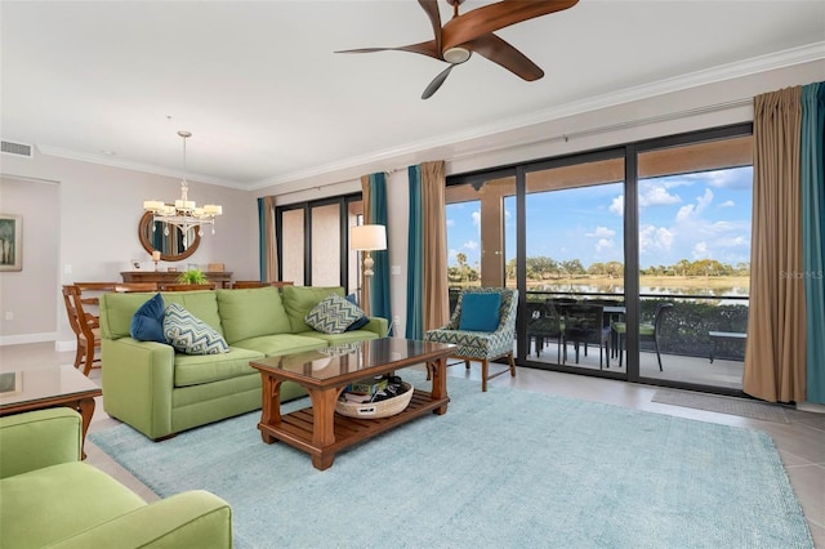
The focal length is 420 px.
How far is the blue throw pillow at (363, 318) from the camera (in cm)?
419.9
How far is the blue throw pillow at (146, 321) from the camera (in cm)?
285.4
